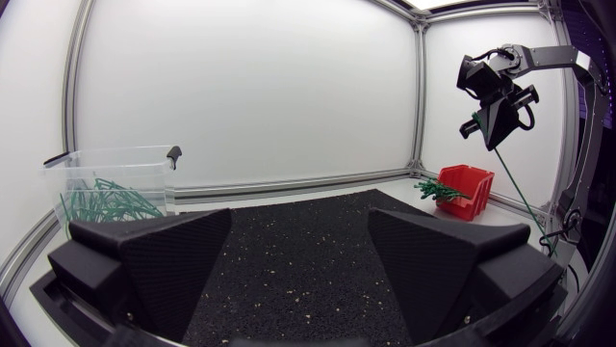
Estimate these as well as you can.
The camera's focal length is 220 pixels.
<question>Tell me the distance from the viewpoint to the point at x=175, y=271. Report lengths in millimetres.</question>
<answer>About 58 millimetres</answer>
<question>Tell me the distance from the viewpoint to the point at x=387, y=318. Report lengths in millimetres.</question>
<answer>About 204 millimetres</answer>
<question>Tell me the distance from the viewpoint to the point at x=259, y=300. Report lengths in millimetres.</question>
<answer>About 239 millimetres</answer>
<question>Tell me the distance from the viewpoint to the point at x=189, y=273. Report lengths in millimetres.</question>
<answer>About 65 millimetres</answer>
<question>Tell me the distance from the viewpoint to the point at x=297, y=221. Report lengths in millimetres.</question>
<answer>About 477 millimetres</answer>
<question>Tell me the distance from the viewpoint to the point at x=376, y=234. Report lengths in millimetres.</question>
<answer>About 92 millimetres</answer>
